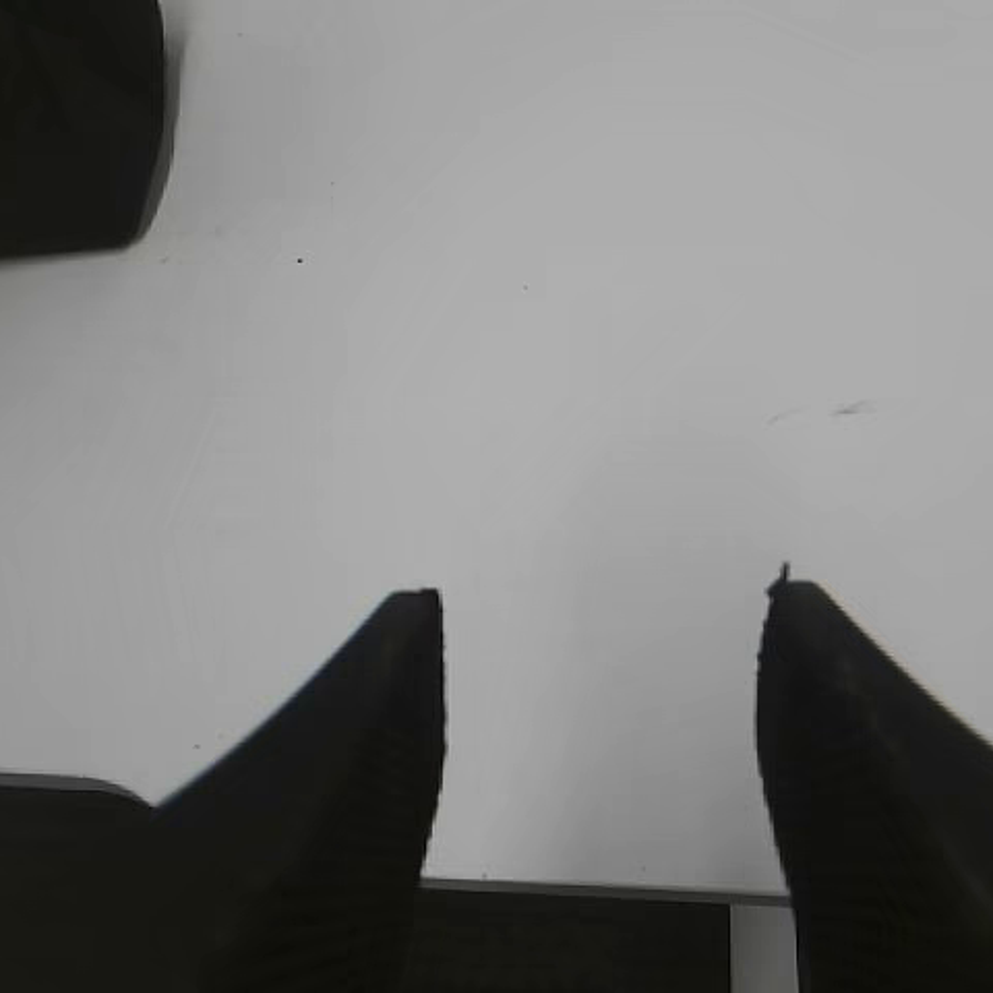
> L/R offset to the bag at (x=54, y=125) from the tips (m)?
About 0.157 meters to the left.
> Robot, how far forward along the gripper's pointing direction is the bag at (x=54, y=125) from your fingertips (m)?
0.216 meters more.
